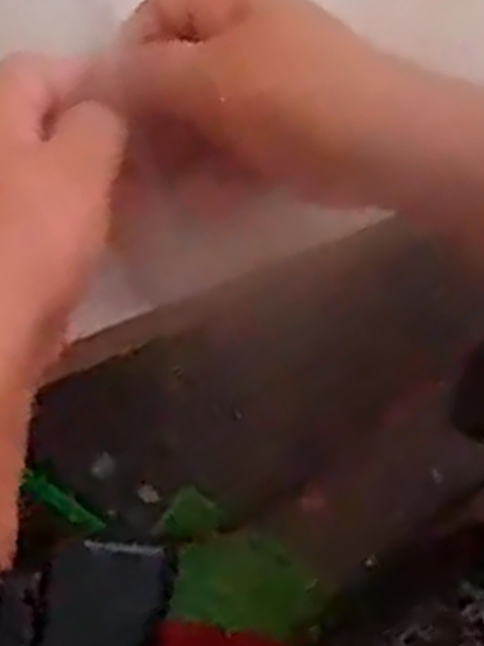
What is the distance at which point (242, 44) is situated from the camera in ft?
1.104

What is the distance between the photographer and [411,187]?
0.329m

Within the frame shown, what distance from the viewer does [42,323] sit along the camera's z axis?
0.327m

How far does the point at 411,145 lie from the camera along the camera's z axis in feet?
1.058

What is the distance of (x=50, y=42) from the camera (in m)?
0.411

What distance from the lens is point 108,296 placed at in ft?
1.292

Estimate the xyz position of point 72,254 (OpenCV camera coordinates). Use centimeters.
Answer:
(-4.8, -2.0, 32.8)

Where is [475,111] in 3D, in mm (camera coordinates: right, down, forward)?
(67, -61, 319)

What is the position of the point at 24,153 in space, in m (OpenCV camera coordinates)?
(-0.064, -0.050, 0.336)

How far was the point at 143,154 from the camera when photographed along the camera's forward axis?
1.230ft

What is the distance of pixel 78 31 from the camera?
413 millimetres

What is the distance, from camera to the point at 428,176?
1.068 ft
